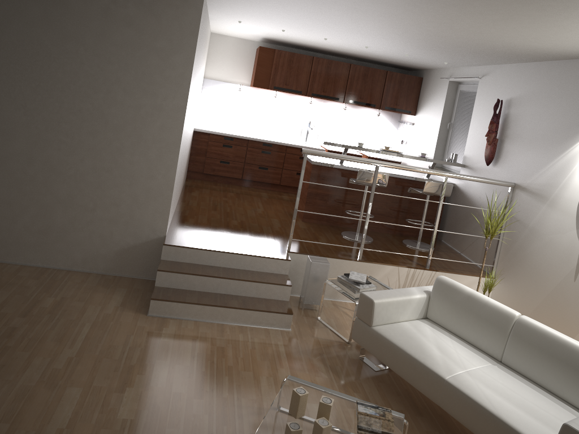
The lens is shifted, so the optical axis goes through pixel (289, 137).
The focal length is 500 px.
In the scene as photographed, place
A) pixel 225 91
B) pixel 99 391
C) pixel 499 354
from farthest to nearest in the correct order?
1. pixel 225 91
2. pixel 499 354
3. pixel 99 391

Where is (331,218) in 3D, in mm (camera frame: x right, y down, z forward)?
(533, 1041, 6346)

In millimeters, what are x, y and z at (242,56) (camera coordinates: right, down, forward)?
(-789, -1355, 8275)

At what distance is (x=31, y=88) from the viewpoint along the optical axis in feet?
14.7

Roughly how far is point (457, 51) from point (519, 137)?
115cm

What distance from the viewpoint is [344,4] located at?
407cm

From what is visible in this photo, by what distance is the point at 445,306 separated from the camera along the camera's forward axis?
12.9 feet

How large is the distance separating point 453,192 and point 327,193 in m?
1.69

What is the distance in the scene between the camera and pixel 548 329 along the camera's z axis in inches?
132

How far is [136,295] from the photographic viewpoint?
14.5 feet

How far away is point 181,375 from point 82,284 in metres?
1.60

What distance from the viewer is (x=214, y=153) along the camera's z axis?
773cm

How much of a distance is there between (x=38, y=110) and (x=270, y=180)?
13.3 ft

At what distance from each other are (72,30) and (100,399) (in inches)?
121

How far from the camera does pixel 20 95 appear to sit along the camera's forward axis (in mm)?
4471

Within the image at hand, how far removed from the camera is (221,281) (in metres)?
4.40

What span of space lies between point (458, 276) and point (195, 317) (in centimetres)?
282

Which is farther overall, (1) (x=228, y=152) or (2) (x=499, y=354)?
(1) (x=228, y=152)

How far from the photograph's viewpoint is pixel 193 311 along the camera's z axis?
4.14 meters

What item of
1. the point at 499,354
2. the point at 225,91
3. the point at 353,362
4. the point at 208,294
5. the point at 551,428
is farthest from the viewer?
the point at 225,91

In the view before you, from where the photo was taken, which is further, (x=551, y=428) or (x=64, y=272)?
(x=64, y=272)

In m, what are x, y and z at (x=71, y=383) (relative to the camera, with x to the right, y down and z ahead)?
(-1.35, 1.52, 3.06)
